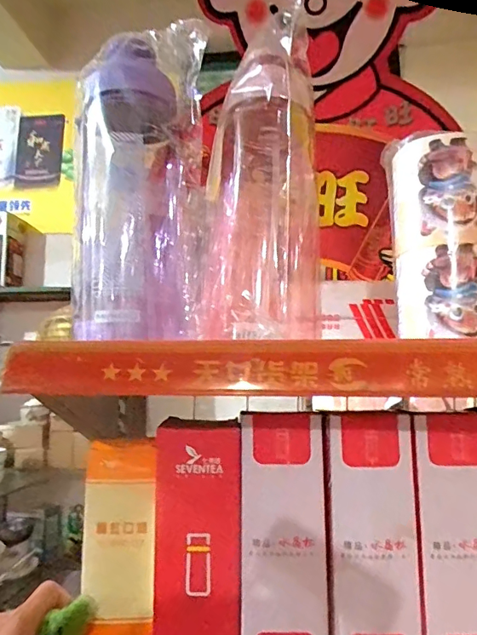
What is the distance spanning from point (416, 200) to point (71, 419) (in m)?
0.398

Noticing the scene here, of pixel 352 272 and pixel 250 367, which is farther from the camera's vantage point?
pixel 352 272

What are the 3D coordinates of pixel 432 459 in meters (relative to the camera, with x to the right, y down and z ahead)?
(0.158, 0.116, 0.396)

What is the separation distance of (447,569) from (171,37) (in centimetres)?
51.8

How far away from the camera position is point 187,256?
0.509 metres

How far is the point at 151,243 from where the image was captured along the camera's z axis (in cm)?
46.8

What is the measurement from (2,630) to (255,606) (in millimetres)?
188

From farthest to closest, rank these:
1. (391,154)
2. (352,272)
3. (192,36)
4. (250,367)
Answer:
1. (352,272)
2. (192,36)
3. (391,154)
4. (250,367)

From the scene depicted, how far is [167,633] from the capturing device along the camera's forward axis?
1.271 ft

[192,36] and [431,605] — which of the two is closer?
[431,605]

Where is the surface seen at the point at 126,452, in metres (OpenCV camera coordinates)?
(-0.096, 0.116, 0.416)

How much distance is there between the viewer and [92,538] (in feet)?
1.353

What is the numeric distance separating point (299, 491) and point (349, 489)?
0.041m

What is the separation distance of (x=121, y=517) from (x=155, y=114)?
0.365 metres

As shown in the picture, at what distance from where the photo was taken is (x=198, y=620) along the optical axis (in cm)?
38.5

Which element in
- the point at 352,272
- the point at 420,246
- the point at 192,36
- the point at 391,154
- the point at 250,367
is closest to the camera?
the point at 250,367

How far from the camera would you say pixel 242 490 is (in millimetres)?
399

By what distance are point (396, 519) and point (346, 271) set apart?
1.197 ft

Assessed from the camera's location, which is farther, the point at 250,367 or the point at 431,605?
the point at 431,605

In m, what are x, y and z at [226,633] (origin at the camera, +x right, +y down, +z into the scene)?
(-0.010, 0.251, 0.383)

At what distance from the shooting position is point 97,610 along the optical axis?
15.57 inches

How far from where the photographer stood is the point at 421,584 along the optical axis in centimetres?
38.1

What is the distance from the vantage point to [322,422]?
1.326ft
